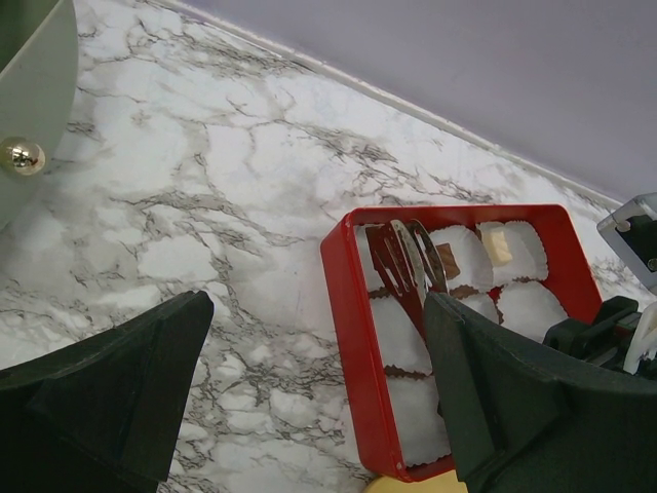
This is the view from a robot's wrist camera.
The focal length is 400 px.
For alignment with the red box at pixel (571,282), is a left correction of the hand required?
no

remaining TCP advance to the red box? Report lengths in inches.
6.0 in

